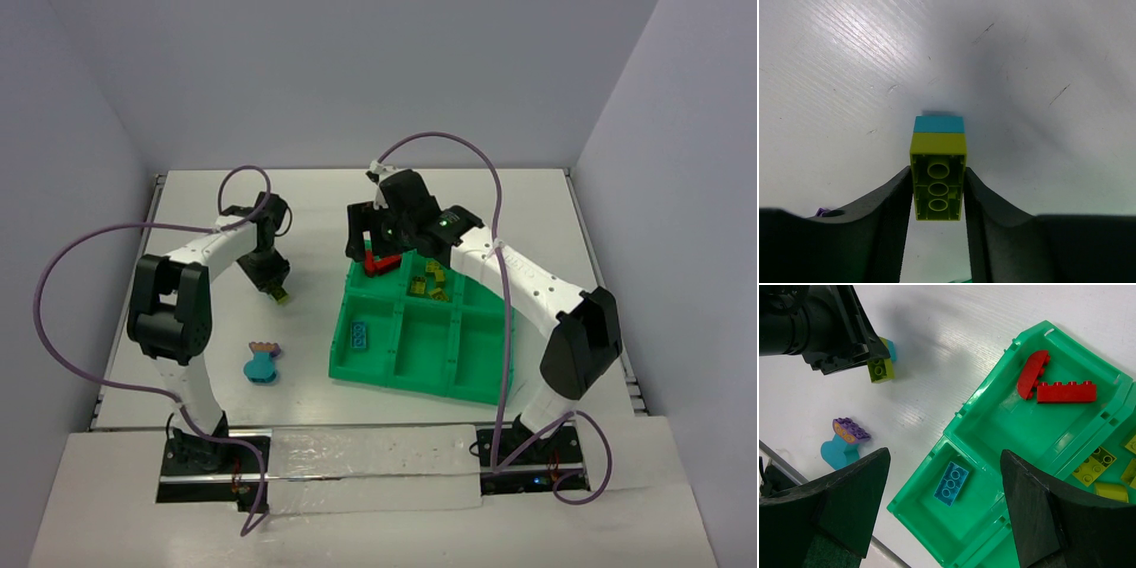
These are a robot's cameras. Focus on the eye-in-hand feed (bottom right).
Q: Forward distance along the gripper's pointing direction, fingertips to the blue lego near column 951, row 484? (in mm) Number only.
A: 73
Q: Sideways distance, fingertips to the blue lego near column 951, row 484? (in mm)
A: 5 right
